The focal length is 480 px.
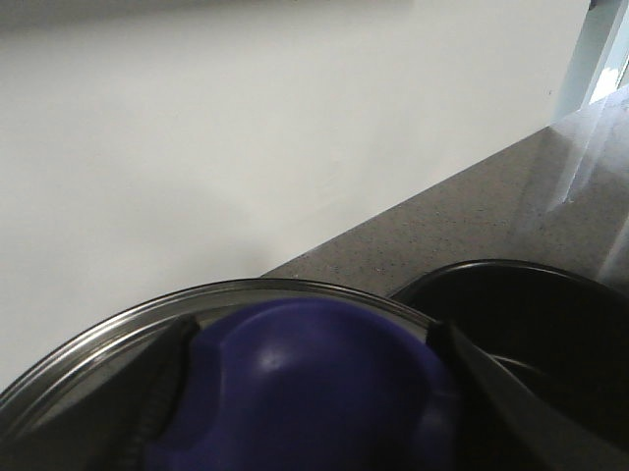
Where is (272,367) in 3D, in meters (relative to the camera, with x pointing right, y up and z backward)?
(-0.009, -0.031, -0.099)

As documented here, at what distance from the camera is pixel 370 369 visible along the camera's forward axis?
0.10 metres

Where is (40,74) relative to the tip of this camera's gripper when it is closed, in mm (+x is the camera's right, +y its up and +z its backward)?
(-149, 111, -151)

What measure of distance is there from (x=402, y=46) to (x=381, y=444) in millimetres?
427

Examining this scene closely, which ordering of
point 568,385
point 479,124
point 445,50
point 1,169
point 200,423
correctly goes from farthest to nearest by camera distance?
point 479,124 → point 445,50 → point 568,385 → point 1,169 → point 200,423

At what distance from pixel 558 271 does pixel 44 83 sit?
323mm

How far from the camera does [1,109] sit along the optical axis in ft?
0.86

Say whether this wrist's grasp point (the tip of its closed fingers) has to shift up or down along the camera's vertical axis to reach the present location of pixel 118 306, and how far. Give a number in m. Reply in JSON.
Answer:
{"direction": "down", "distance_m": 0.038}

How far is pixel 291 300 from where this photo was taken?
106 mm

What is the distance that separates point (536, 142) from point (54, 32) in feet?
2.21

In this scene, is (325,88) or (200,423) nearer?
(200,423)

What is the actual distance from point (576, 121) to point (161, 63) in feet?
2.40

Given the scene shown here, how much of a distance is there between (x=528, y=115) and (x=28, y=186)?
67.1cm

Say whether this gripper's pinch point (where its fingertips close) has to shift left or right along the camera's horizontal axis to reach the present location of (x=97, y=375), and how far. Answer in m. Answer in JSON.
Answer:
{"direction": "left", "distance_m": 0.037}

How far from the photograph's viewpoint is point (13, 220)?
0.968 feet

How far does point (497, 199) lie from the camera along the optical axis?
0.61 m

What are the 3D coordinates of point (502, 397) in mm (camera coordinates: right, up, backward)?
(33, -32, -87)

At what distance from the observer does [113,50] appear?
0.941ft

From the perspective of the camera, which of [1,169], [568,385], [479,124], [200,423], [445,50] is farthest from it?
[479,124]

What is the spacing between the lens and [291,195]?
0.46 meters

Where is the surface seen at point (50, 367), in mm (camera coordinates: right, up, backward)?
(-78, -45, -145)

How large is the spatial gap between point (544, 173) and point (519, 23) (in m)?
0.21

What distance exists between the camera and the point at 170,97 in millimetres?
325

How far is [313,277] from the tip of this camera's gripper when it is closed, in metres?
0.37

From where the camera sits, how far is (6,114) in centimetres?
26.6

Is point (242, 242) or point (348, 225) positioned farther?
point (348, 225)

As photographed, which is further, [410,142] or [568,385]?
[410,142]
